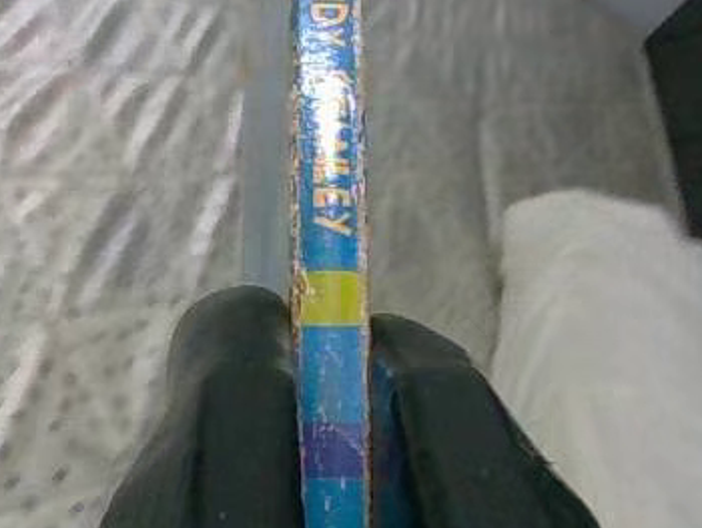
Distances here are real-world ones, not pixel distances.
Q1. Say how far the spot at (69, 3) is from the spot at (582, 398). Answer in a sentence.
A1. The distance is about 0.464 m.

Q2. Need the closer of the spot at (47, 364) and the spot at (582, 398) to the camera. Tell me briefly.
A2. Going with the spot at (47, 364).

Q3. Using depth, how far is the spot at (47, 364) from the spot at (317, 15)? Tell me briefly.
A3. ~0.380 m

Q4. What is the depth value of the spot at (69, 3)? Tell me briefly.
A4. 0.601 m.

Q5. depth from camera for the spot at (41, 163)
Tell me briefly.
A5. Maybe 0.500 m.

